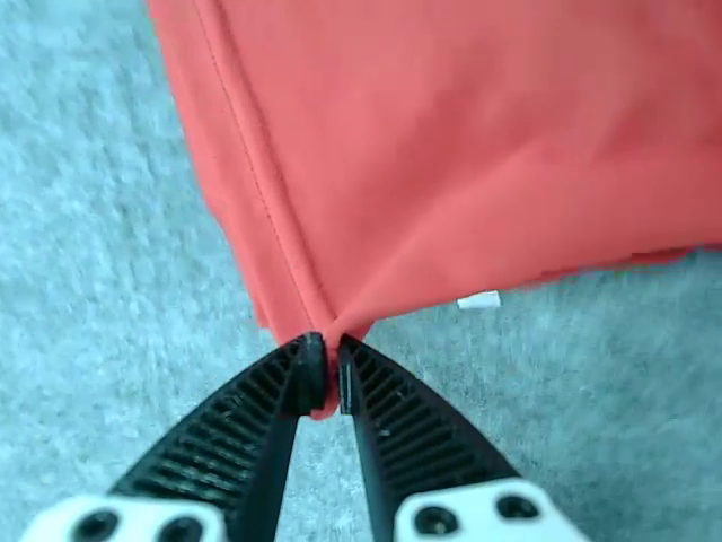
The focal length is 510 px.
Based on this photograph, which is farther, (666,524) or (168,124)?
(666,524)

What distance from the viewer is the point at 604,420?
0.18 meters

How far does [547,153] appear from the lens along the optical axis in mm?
150

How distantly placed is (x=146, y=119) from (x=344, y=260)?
7.8cm

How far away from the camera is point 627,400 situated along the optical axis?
7.12 inches

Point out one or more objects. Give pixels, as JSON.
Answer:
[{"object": "small white tag", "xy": [480, 300]}]

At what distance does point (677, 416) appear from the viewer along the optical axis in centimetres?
18.2

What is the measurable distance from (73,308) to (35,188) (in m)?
0.04

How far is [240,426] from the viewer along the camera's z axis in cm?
9.5

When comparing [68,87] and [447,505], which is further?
[68,87]

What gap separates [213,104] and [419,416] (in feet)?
0.36

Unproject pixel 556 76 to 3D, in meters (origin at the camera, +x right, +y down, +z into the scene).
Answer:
(0.059, -0.054, 0.146)

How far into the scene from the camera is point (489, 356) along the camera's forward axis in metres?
0.18

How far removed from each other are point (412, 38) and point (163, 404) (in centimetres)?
15.1

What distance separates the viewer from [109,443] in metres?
0.20

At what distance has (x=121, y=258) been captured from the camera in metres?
0.18

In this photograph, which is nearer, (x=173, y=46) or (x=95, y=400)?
(x=173, y=46)

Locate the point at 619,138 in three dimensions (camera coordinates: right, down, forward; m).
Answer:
(0.078, -0.036, 0.147)
